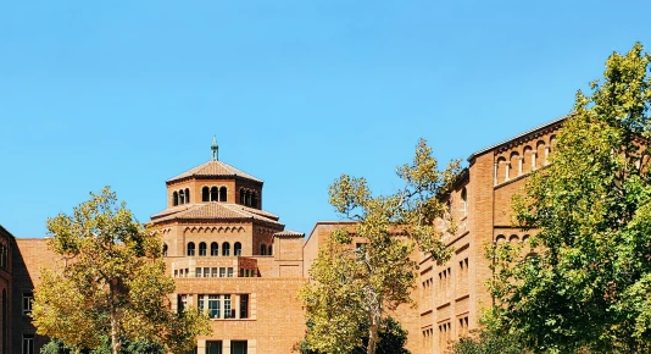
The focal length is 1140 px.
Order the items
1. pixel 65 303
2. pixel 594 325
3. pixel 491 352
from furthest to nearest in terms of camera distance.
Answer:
pixel 491 352, pixel 65 303, pixel 594 325

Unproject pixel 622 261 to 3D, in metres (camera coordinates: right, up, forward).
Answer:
(9.64, -2.76, 37.73)

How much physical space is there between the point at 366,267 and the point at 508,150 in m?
22.8

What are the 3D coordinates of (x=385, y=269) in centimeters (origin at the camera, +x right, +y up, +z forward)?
(258, -395, 4912)

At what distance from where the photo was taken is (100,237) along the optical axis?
4798 centimetres

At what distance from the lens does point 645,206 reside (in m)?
37.7

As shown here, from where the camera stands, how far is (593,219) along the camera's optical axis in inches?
1517

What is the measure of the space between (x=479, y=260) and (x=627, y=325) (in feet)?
101

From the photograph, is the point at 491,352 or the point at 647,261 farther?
the point at 491,352

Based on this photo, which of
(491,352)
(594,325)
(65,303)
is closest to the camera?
(594,325)

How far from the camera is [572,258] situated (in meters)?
38.1

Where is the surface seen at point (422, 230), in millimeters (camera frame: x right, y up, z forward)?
(4142, -2277, 49223)

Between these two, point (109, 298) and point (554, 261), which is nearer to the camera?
point (554, 261)

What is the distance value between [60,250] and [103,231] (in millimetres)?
2025

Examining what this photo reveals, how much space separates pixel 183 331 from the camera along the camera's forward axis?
49.7 m

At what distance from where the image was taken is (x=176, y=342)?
1958 inches

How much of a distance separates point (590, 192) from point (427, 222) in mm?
12161

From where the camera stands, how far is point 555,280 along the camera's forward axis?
3866 cm

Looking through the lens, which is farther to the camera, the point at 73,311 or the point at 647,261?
the point at 73,311

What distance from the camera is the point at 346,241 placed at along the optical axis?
49149mm

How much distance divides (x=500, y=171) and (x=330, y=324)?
80.4 ft

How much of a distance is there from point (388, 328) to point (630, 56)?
2627 centimetres

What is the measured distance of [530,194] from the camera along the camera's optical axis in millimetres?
40862
